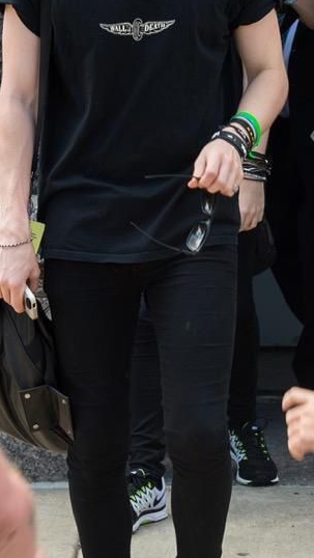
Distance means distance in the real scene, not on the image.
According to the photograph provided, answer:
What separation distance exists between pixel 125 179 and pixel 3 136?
0.86ft

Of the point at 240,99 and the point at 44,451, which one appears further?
the point at 44,451

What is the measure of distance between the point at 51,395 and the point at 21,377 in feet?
0.23

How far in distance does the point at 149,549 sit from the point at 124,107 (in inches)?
61.2

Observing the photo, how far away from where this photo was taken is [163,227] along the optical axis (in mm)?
3026

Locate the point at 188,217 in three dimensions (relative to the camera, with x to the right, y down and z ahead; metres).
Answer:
(0.06, -0.12, 3.04)

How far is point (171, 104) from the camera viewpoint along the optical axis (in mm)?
3025

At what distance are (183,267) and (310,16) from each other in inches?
83.6

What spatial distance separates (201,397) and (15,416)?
37 centimetres

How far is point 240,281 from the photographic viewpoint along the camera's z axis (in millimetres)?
4464

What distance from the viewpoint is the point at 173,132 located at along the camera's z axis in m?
3.03

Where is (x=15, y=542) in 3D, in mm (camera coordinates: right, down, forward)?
(-131, 244, 1434)

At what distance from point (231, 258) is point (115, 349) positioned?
297 mm

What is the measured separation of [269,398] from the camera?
19.7 feet

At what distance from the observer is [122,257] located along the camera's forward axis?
301cm

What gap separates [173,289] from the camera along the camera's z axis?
3045mm

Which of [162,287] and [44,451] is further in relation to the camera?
[44,451]

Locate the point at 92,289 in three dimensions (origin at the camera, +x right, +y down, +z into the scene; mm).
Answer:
(-127, 21, 3054)

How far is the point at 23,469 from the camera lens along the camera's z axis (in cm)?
483

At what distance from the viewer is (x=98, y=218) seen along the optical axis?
3.05m

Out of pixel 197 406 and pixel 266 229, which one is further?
pixel 266 229
